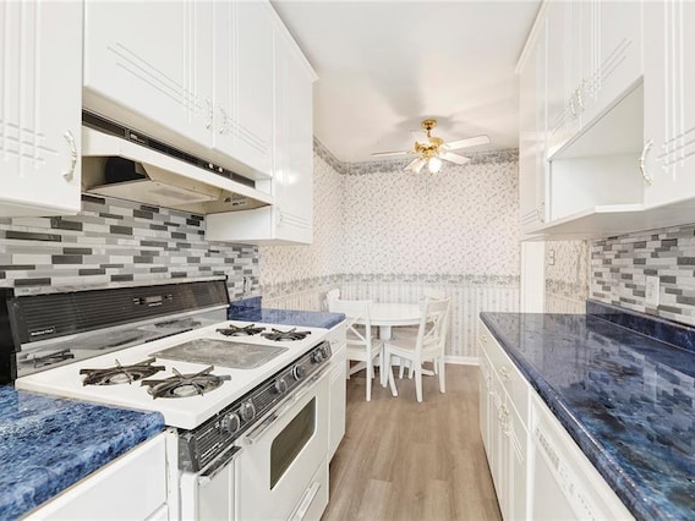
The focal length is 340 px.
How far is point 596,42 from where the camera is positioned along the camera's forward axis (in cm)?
114

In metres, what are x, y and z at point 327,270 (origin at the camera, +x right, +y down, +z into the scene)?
(-0.23, 0.12, 3.84)

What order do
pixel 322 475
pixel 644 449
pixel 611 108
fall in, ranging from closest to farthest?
pixel 644 449
pixel 611 108
pixel 322 475

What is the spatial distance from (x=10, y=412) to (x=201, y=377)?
390 millimetres

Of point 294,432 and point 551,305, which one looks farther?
point 551,305

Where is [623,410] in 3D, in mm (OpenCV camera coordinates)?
(616, 335, 772)

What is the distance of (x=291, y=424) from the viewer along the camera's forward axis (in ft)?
4.03

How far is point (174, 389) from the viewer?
84cm

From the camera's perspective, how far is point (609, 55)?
3.44 feet

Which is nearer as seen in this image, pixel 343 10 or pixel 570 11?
pixel 570 11

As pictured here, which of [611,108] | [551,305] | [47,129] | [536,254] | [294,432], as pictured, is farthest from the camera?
[536,254]

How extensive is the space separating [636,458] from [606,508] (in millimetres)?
103

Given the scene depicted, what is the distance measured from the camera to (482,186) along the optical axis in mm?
3861

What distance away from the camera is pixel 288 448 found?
1.22 m

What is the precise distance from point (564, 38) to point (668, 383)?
1.30 metres

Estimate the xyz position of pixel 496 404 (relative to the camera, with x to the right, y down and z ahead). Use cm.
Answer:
(68, 66, 157)

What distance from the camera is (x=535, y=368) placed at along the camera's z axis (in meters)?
1.04

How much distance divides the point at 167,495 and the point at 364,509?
127 cm

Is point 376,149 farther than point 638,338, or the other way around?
point 376,149

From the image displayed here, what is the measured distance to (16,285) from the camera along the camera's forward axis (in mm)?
970

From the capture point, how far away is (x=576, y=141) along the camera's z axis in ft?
4.37

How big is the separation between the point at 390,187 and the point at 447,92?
1.74 metres

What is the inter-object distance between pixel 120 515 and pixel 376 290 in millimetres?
3671
